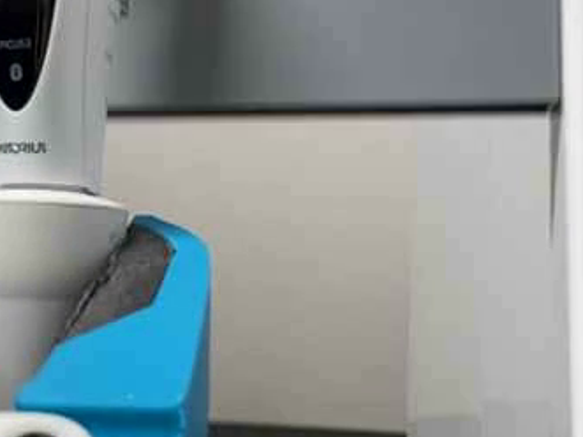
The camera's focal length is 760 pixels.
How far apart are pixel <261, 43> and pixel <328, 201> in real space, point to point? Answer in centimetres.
approximately 67.3cm
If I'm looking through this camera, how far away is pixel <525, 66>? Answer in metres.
approximately 0.190m
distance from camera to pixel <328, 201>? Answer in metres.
approximately 0.875m
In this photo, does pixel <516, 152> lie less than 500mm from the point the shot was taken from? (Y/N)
Y
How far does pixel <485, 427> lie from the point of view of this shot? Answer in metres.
approximately 0.375m
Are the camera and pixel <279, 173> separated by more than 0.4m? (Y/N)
Y
